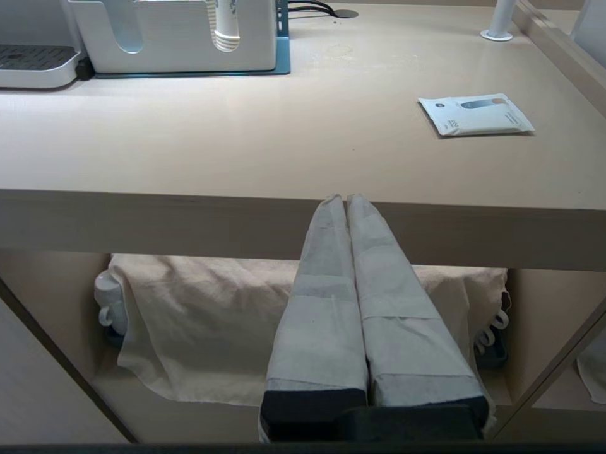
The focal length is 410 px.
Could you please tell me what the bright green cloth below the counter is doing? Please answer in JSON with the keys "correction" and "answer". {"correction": "The cloth below the counter is cream-coloured, not bright green.", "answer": "It is draped over something on the lower shelf."}
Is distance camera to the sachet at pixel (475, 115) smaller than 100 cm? yep
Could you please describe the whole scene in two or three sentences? A pale countertop holds a small white packet on the right, a white holder with cut-out openings at the upper left, and part of an appliance with a dark tray beside it. Below the counter, a cream-coloured cloth is draped over something on a lower shelf. Two gripper fingers wrapped in light fabric reach in from the bottom of the view.
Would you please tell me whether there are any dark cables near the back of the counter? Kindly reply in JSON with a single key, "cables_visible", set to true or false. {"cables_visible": true}
